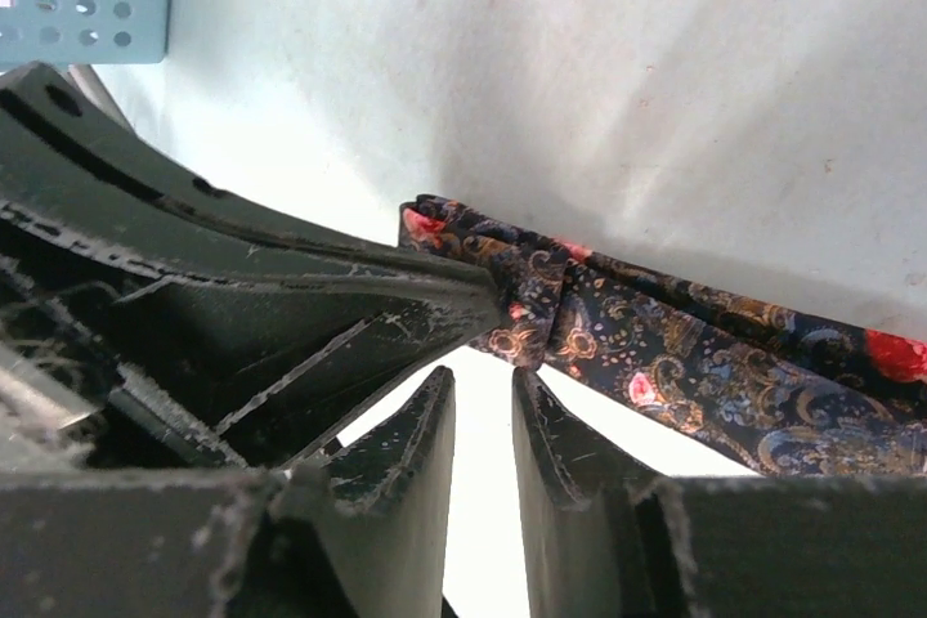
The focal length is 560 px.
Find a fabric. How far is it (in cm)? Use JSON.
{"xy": [814, 395], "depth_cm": 12.2}
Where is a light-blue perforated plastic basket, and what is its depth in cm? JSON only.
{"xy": [7, 32], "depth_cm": 24.6}
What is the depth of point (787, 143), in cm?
12.3
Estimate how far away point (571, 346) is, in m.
0.17
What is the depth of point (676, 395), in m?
0.15
